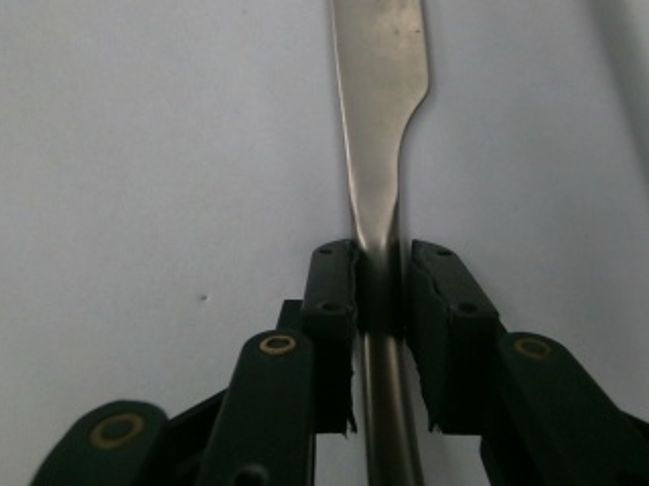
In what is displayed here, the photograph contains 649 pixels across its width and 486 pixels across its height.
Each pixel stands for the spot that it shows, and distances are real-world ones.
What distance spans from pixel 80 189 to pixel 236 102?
42mm

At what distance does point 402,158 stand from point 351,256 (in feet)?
0.083

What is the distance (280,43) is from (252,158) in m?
0.027

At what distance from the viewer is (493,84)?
99 mm

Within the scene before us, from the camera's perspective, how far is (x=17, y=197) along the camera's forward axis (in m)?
0.104

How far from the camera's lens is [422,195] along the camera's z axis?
9.7cm

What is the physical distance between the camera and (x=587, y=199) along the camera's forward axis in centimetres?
10.1

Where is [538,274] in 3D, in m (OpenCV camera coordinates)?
(0.051, 0.007, 0.104)

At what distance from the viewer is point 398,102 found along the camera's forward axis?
93 millimetres

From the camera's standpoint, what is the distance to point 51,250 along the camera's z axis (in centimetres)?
10.6

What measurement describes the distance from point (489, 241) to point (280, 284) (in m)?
0.051

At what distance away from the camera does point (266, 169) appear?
0.337 feet

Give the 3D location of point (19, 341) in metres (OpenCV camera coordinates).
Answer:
(-0.074, 0.024, 0.109)

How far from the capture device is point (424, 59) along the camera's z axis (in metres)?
0.096

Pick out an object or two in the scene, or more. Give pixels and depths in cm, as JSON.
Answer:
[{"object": "table", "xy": [110, 152], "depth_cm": 10.3}]
